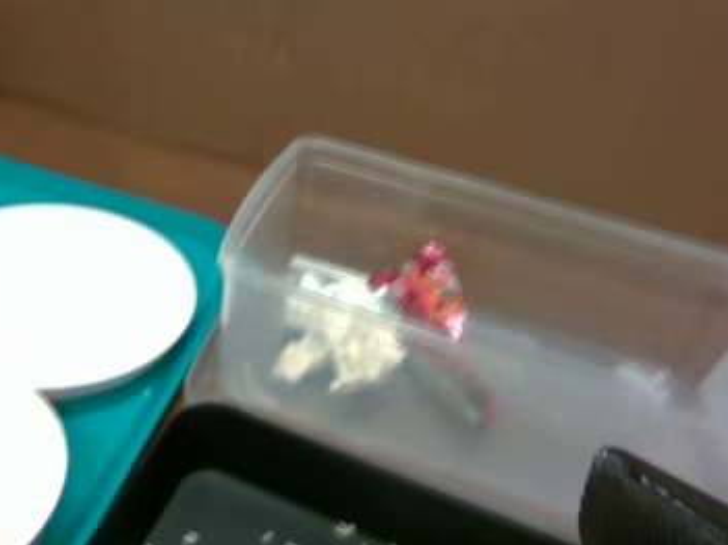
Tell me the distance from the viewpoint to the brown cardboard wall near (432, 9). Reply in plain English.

The brown cardboard wall near (432, 9) has a depth from the camera of 0.558 metres.

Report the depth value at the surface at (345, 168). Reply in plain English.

Relative to the camera, the surface at (345, 168) sits at a depth of 0.476 metres.

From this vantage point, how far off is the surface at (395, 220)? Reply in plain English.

The surface at (395, 220) is at a depth of 0.493 metres.

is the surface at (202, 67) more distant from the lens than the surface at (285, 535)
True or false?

true

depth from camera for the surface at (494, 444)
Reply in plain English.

The camera sees the surface at (494, 444) at a depth of 0.361 metres.

